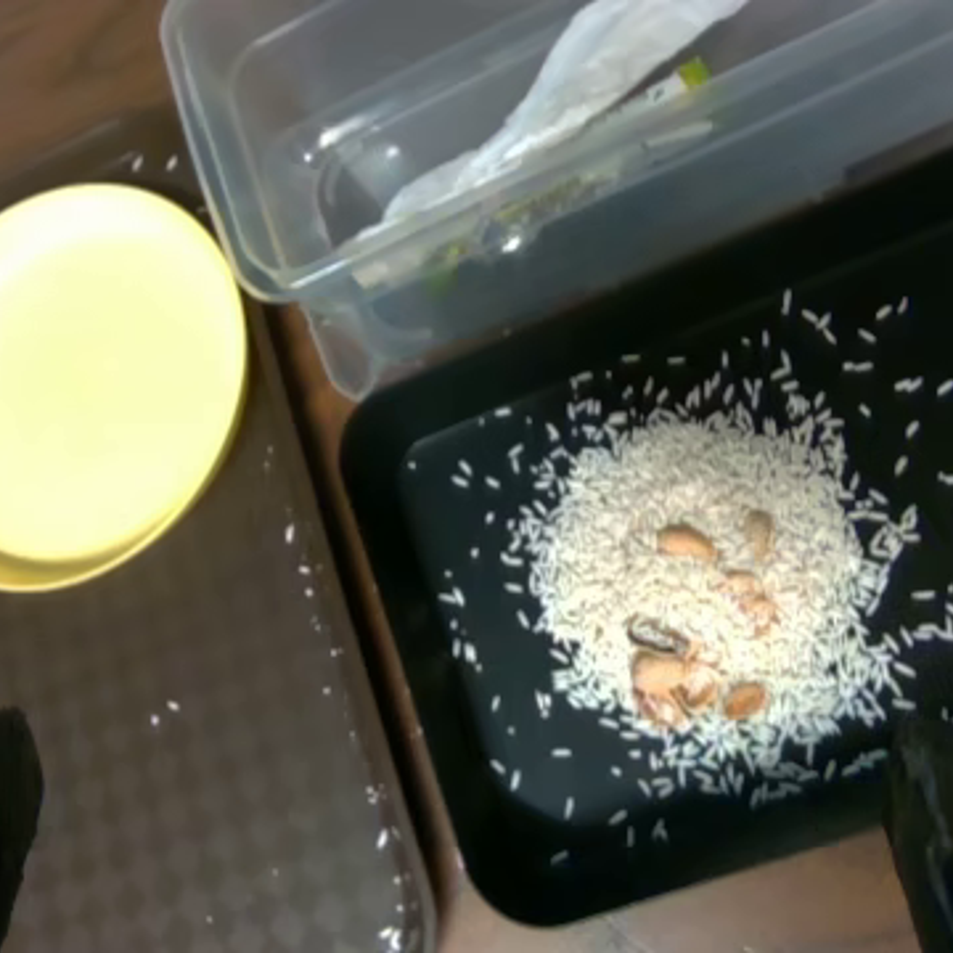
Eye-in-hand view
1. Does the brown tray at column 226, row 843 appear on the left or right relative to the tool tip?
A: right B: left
B
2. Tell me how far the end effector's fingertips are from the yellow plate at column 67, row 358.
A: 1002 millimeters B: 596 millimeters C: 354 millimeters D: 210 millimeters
C
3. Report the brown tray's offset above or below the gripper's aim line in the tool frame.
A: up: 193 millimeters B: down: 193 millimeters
B
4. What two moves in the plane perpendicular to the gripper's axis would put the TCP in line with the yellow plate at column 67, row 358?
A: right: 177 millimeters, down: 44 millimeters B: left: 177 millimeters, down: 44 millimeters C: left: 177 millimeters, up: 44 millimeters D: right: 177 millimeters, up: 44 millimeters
B
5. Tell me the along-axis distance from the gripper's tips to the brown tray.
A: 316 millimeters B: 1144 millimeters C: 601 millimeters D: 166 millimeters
D
